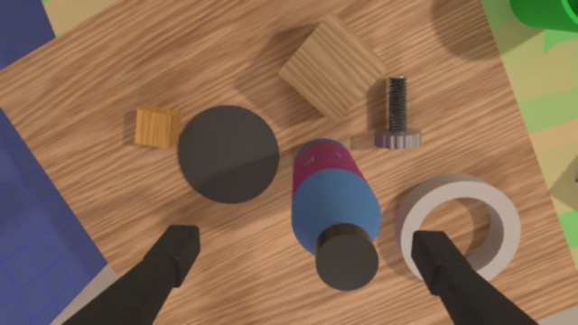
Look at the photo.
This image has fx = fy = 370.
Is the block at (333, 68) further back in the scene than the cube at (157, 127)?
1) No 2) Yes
1)
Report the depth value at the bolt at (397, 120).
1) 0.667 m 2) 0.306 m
2)
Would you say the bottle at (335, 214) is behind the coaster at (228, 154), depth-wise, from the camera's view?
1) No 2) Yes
1)
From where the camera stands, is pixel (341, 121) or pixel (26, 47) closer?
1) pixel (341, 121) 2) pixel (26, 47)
1)
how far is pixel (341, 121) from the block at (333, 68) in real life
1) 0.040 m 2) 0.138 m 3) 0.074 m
3)
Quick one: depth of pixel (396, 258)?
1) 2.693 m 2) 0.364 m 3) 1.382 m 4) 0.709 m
2)
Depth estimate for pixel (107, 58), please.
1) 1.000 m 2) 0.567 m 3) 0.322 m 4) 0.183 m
3)
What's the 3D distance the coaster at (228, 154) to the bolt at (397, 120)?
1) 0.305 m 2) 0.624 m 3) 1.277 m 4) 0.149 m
4)
